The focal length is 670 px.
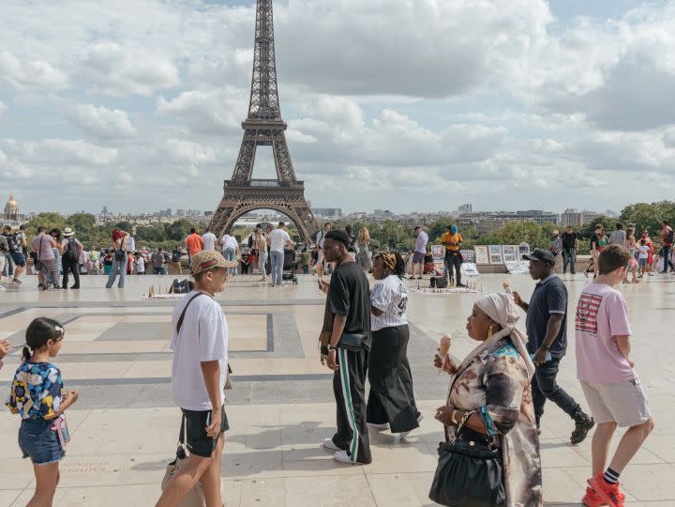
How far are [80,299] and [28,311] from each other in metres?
2.10

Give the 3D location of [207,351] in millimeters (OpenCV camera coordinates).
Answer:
(-703, 531, 3592)

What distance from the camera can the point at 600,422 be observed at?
4.59 meters

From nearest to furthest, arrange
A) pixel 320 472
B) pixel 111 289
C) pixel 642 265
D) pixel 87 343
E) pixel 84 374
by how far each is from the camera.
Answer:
pixel 320 472 → pixel 84 374 → pixel 87 343 → pixel 111 289 → pixel 642 265

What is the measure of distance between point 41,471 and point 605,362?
3.50 m

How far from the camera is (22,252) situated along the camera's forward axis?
59.5 feet

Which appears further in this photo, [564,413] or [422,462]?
[564,413]

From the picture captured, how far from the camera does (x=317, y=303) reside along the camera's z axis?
14215mm

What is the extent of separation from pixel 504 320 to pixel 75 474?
128 inches

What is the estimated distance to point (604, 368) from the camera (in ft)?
14.6

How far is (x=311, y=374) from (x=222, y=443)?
384cm

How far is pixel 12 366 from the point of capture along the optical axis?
792cm

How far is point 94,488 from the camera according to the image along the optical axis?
445cm

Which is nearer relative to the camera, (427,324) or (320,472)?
(320,472)

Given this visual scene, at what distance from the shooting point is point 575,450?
541 cm

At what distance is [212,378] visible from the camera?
3624 mm

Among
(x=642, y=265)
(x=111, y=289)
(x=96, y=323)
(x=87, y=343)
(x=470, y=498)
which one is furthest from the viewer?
(x=642, y=265)

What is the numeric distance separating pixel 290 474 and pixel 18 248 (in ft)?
51.0

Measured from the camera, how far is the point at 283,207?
216 feet

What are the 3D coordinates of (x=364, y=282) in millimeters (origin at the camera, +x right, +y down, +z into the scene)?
(199, 215, 5052)

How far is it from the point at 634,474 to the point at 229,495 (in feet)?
9.42

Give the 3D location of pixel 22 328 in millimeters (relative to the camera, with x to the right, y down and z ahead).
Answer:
(-5061, 1201, 10530)

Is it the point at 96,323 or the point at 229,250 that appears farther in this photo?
the point at 229,250
